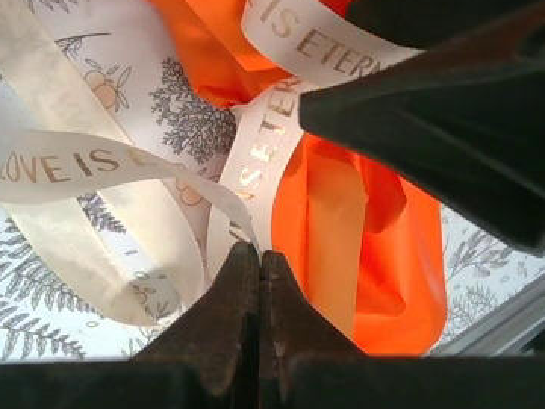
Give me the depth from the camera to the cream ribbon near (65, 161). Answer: Approx. 208 mm.
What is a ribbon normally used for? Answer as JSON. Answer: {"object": "ribbon", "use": "tying and decorating gifts or other items"}
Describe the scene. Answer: A dark gripper is over a cream ribbon with gold lettering, which loops across a white surface printed with plants. A bright orange, crumpled item lies beside and partly beneath the ribbon. A grey edge is visible at the lower right.
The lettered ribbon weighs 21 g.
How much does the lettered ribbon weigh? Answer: 21 g
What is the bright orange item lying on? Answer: The orange item is lying on a white surface printed with plants.
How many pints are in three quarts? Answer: There are six pints in three quarts.
